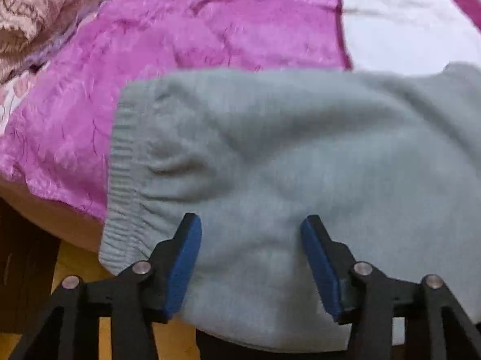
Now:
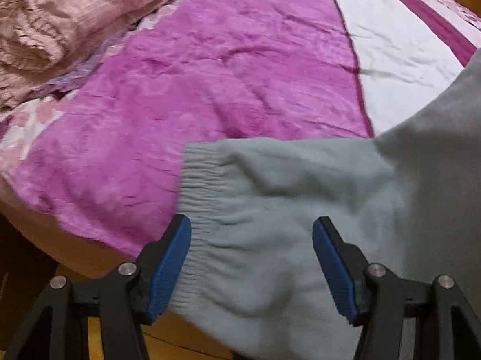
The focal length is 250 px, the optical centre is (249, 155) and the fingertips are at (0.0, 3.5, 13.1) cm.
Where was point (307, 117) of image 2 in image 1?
[273, 55]
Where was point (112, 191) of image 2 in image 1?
[67, 147]
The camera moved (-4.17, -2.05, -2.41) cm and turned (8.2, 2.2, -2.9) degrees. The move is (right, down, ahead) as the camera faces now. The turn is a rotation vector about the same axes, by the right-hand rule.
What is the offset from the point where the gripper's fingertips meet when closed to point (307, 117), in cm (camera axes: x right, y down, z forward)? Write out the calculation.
Match in image 1: (273, 55)
Lens distortion: small
Corrected for the turn = (273, 55) rotated by (-8.2, -2.2, 2.9) degrees = (266, 96)
Parallax in x = 266 - 307 = -41 px
Pixels from centre = 266 - 249 = 17 px
Depth = (focal length × move right - pixels from centre × move ahead) / parallax = (250 × (-4.17) - 17 × (-2.41)) / (-41) = (-1042.5 - (-40.97)) / (-41) = -1001.53 / (-41) = 24.4 cm
Right of the camera ≈ 5.9 cm
Down from the camera ≈ -3.8 cm
From the fingertips = (right, down, depth) - fingertips = (5.9, -3.8, 24.4) - (0.0, 3.5, 13.1) = (5.9, -7.3, 11.3) cm
Is that point where the fingertips would close? no
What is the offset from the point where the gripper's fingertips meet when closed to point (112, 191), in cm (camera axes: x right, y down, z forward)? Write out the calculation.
Match in image 1: (67, 147)
Lens distortion: too large to triangulate
Estimated depth ≈ 18.6 cm
Right of the camera ≈ -11.5 cm
Down from the camera ≈ 3.0 cm
From the fingertips = (right, down, depth) - fingertips = (-11.5, 3.0, 18.6) - (0.0, 3.5, 13.1) = (-11.5, -0.5, 5.5) cm
Is that point where the fingertips would close? no
